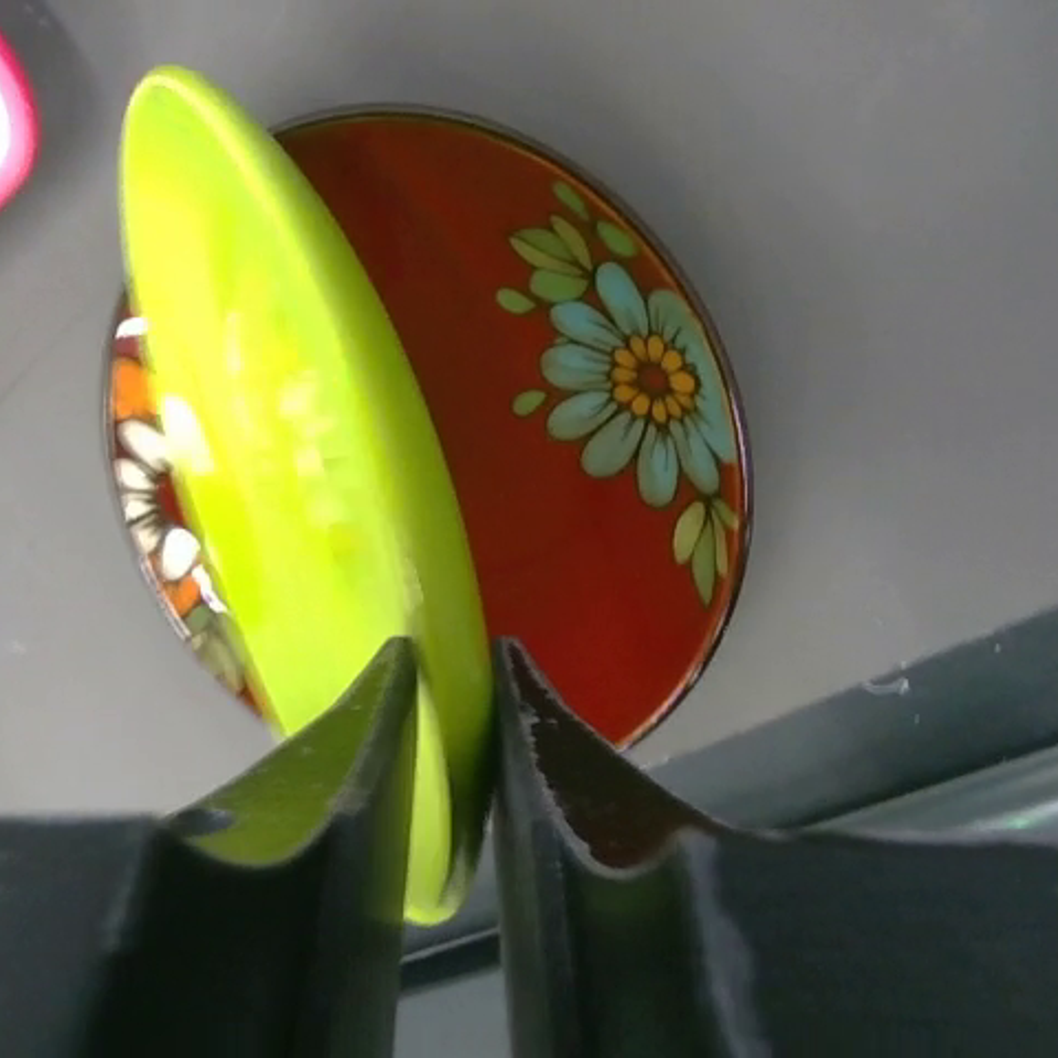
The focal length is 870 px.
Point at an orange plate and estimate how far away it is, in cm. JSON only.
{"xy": [565, 351], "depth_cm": 16.8}
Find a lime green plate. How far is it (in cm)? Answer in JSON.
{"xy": [320, 501], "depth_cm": 17.5}
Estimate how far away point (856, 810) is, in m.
0.203
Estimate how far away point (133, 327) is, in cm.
19.9
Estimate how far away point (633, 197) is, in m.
0.171
